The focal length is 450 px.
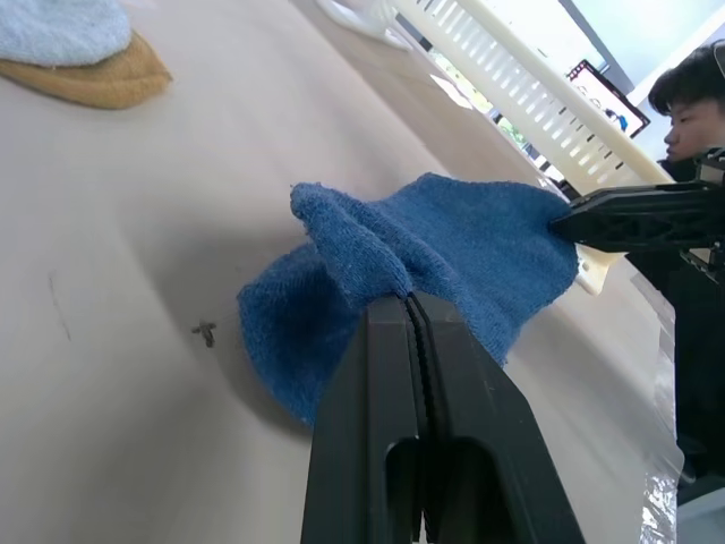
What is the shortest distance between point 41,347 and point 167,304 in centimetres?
3.3

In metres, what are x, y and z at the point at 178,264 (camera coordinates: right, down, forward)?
(-0.056, -0.003, 0.139)

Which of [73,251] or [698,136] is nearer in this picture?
[73,251]

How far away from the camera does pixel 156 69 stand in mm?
193

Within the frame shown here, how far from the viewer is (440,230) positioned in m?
0.199

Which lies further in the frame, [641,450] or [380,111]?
[380,111]

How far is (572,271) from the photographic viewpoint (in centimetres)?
20.8

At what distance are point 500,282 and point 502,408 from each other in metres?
0.129

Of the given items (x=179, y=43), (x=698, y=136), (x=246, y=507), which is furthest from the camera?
(x=698, y=136)

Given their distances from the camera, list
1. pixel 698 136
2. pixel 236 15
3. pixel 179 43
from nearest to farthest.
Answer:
pixel 179 43 → pixel 236 15 → pixel 698 136

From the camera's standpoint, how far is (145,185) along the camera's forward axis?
15.2cm

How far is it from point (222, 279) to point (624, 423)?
0.246 m

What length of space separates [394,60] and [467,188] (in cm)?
40.2

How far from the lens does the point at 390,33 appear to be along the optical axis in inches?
20.15

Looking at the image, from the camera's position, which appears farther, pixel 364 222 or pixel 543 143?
pixel 543 143

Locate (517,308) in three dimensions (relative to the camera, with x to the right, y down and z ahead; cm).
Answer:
(6.3, 1.3, 17.8)

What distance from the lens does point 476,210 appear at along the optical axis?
0.688 ft

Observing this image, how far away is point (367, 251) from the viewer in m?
0.104

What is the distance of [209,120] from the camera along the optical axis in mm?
201

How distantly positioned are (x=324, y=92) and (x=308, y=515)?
313 mm

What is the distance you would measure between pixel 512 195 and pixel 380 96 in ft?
0.748

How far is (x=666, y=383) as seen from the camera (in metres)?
0.356

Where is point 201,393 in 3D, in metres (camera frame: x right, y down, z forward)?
(-0.041, 0.031, 0.116)
